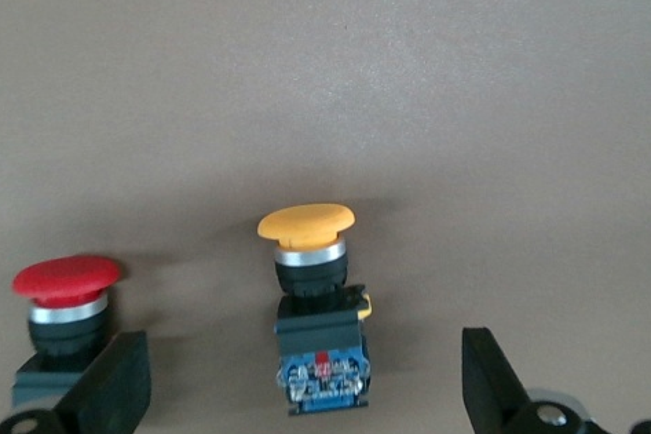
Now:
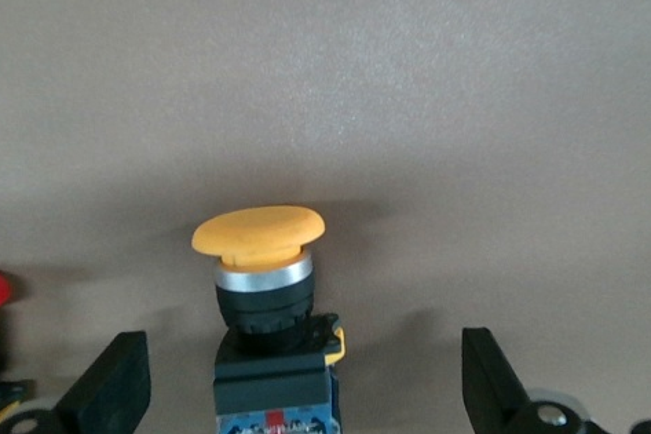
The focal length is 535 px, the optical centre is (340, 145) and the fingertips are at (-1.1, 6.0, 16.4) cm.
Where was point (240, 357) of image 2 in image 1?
[294, 314]
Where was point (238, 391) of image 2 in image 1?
[294, 339]
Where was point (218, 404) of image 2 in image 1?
[280, 348]
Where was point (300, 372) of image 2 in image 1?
[339, 324]
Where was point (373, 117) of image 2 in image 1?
[387, 135]
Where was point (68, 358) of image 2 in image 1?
[158, 323]
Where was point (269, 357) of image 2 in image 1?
[316, 313]
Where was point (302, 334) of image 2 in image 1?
[339, 297]
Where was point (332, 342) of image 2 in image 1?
[362, 302]
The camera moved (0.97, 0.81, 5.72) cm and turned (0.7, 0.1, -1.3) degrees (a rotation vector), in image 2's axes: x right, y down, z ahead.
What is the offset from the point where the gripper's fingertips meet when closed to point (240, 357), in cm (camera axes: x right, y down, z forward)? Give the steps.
Same point in image 1: (294, 314)
Lens distortion: small
Without the rotation = (294, 314) rotated by (-0.7, -0.1, 1.3) degrees = (289, 320)
Parallax in x = 289 - 240 = 49 px
Pixels from centre = 289 - 340 = -51 px
Depth = (focal length * move right - pixels from centre * move ahead) / parallax = (535 * 0.97 - (-51) * 5.72) / 49 = (518.95 - (-291.72)) / 49 = 810.67 / 49 = 16.5 cm
Right of the camera = (x - centre x) * depth / focal length = (240 - 340) * 16.5 / 535 = -3.1 cm
Down from the camera = (y - centre y) * depth / focal length = (357 - 145) * 16.5 / 535 = 6.5 cm
Offset = (right, down, depth) - fingertips = (-3.1, 6.5, 16.5) - (-1.1, 6.0, 16.4) = (-2.0, 0.5, 0.1) cm
If I closed now, would that point be between the fingertips? maybe
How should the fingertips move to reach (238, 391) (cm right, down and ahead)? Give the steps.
Same point in image 1: (294, 339)
Lens distortion: small
Without the rotation = (294, 339) rotated by (-0.7, -0.1, 1.3) degrees = (288, 345)
Parallax in x = 288 - 238 = 50 px
Pixels from centre = 288 - 340 = -52 px
Depth = (focal length * move right - pixels from centre * move ahead) / parallax = (535 * 0.97 - (-52) * 5.72) / 50 = (518.95 - (-297.44)) / 50 = 816.39 / 50 = 16.3 cm
Right of the camera = (x - centre x) * depth / focal length = (238 - 340) * 16.3 / 535 = -3.1 cm
Down from the camera = (y - centre y) * depth / focal length = (391 - 145) * 16.3 / 535 = 7.5 cm
Offset = (right, down, depth) - fingertips = (-3.1, 7.5, 16.3) - (-1.1, 6.0, 16.4) = (-2.0, 1.5, -0.1) cm
If I closed now, would that point be between the fingertips? maybe
